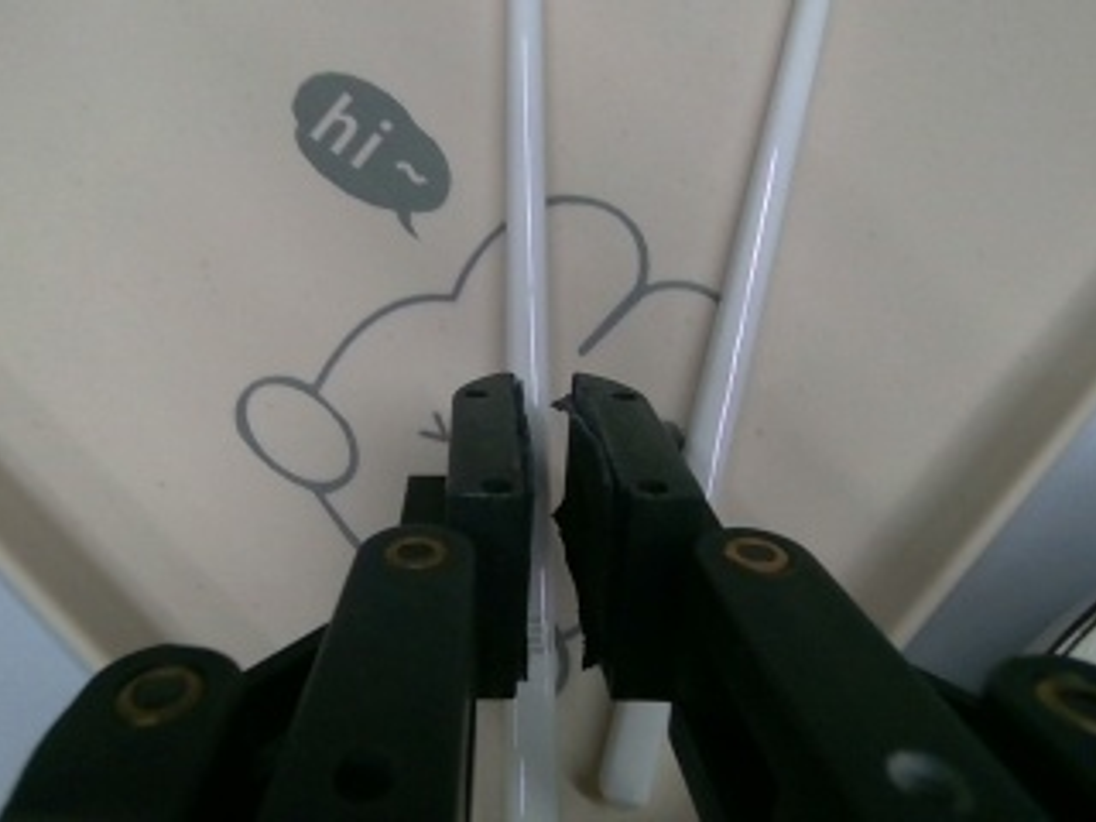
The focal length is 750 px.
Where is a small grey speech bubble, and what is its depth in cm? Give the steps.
Position in the image: (364, 145)
Opposite edges: (298, 97), (443, 194)
Apparent size = sqrt((443 - 298)^2 + (194 - 97)^2) = 174 px
Physical size ≈ 3.1 cm
Depth = focal length * physical size / apparent size = 750 * 3.1 / 174 = 13.4 cm
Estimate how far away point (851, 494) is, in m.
0.121
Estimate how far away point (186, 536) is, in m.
0.117
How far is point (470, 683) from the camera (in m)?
0.058
